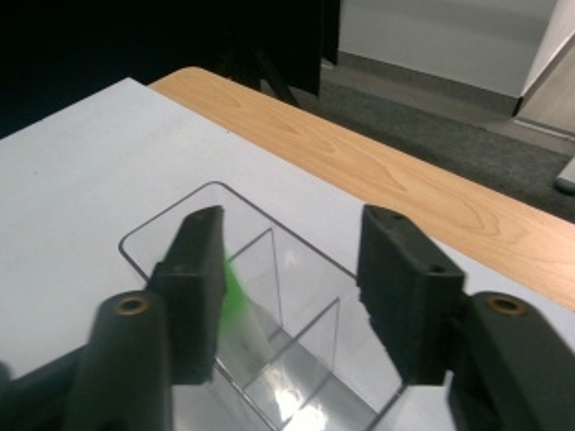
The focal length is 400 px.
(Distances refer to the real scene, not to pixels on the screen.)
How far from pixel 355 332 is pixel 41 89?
1013 mm

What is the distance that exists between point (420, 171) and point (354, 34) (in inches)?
62.17

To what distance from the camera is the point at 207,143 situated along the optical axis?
40.4 centimetres

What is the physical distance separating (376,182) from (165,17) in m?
1.01

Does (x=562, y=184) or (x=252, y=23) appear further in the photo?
(x=252, y=23)

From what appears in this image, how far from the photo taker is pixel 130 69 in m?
1.10

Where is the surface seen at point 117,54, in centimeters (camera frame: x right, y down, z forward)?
(-45.7, -43.3, 104.4)

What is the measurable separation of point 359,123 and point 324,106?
181mm

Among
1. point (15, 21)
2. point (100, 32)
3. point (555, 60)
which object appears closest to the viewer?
point (15, 21)

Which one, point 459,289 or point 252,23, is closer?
point 459,289

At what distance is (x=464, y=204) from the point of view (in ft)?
1.16

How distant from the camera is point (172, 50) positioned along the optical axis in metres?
1.19

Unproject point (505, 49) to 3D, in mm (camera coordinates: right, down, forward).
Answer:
(721, -553, 1387)

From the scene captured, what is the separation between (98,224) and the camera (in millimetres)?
330

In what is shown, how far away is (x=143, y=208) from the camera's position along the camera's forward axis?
34.2 centimetres

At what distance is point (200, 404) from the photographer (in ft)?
0.74

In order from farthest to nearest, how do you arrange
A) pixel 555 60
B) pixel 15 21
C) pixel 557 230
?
pixel 555 60 > pixel 15 21 > pixel 557 230

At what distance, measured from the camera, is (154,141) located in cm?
41.0

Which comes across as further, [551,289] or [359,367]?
[551,289]

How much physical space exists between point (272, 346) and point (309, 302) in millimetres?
42

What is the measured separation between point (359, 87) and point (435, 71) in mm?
305

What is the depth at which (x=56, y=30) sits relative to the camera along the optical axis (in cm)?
89.6

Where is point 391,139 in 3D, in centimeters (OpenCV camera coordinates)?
(37.3, -27.6, 149.5)
